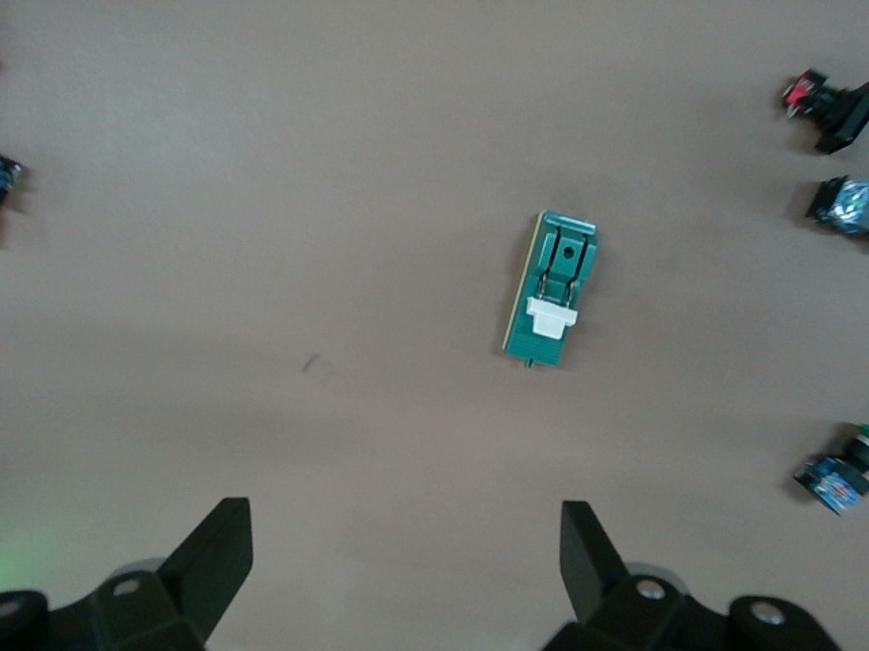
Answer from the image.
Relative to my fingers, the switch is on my right.
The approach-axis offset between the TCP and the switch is 260 millimetres.
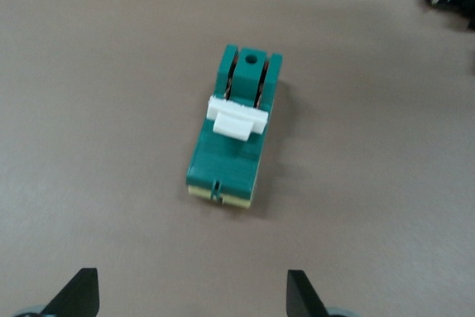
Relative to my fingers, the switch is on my right.
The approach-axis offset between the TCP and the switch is 54 millimetres.
